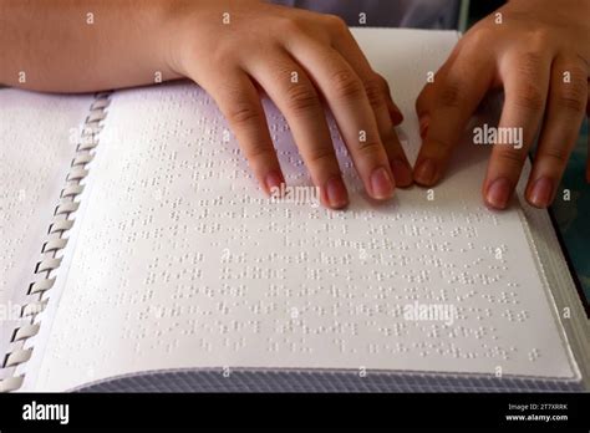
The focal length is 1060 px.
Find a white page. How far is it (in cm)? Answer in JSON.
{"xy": [285, 258], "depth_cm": 58.1}
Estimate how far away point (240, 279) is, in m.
0.57
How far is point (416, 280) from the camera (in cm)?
57.1
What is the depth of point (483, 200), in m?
0.62
